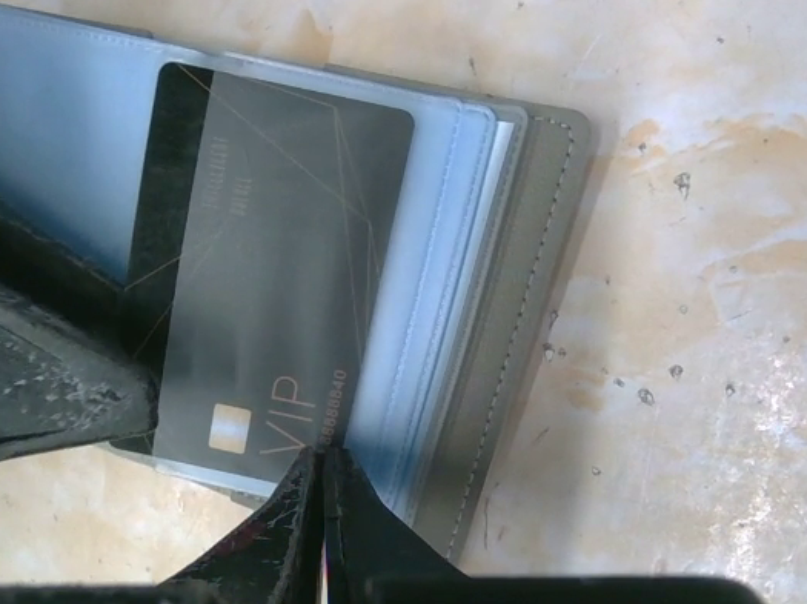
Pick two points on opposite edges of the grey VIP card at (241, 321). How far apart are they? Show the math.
Real size ≈ 8.5 cm
Edges: (211, 467), (290, 88)
Size in pixels = √((290 - 211)² + (467 - 88)²) = 387 px
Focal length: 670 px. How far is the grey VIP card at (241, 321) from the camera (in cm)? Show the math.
Distance from the camera = focal length × real size / size in pixels = 670 × 8.5 / 387 = 14.7 cm
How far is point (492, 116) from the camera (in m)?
0.129
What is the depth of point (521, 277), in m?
0.137
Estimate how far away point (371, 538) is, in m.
0.092
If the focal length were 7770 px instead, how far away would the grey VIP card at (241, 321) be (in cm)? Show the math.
Distance from the camera = focal length × real size / size in pixels = 7770 × 8.5 / 387 = 170.7 cm
